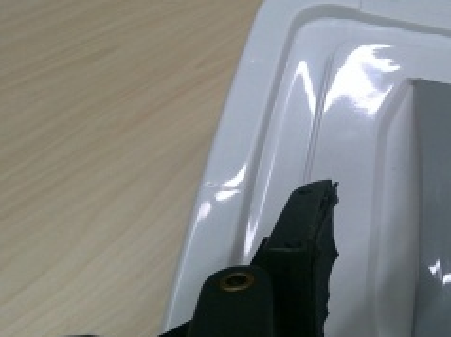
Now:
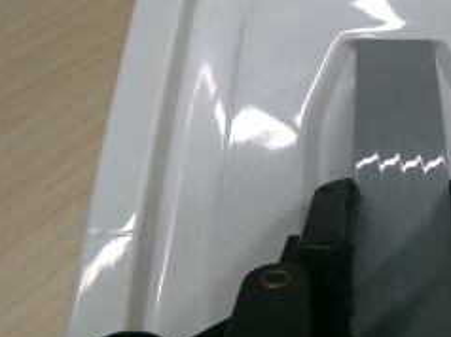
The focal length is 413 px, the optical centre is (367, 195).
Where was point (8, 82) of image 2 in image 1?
out of view
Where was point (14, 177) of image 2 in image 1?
out of view
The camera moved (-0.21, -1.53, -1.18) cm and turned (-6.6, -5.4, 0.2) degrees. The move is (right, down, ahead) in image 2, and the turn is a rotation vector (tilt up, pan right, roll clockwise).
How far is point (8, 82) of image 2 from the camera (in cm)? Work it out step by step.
Same point in image 1: out of view, so can't triangulate
Depth by eye: about 31.6 cm
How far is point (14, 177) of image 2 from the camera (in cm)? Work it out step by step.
Same point in image 1: out of view, so can't triangulate
Depth by eye: about 29.2 cm
